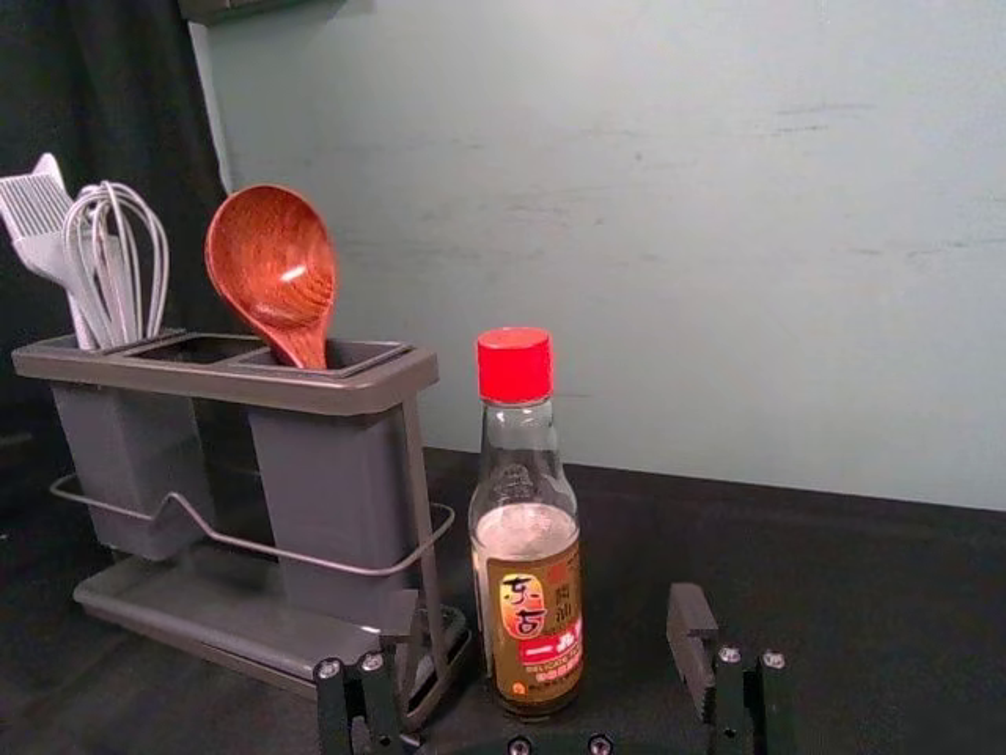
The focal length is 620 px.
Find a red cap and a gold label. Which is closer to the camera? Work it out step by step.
Red cap: pixel (514, 354), depth ≈ 22.8 cm
Gold label: pixel (532, 593), depth ≈ 25.1 cm
Depths: 22.8 < 25.1
Closer: red cap
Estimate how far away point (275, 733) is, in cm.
28.5
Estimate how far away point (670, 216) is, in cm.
72.4
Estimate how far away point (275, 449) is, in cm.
26.5
